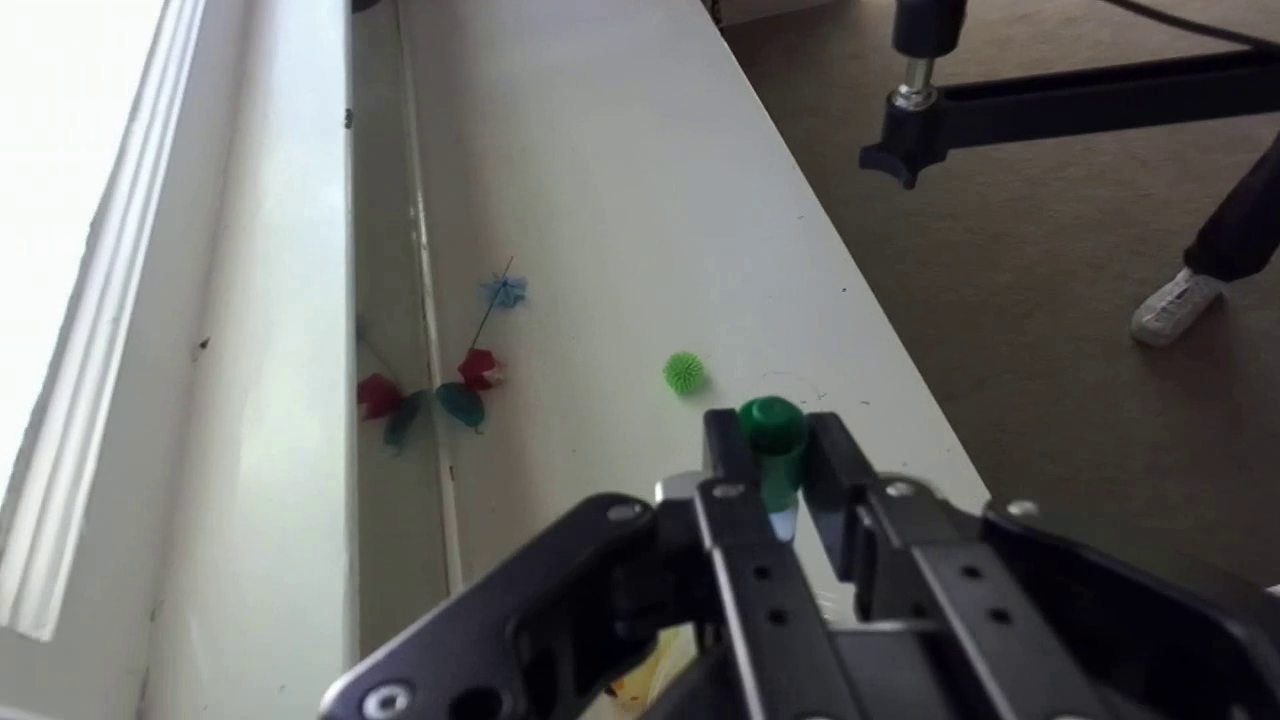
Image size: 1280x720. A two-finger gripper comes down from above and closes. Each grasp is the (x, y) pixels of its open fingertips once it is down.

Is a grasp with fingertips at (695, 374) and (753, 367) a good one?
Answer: No

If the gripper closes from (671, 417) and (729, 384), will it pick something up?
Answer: No

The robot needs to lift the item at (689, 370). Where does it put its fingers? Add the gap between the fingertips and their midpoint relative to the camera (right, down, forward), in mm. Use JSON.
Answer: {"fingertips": [[654, 380], [713, 374]], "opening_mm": 55, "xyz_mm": [37, 12, 692]}

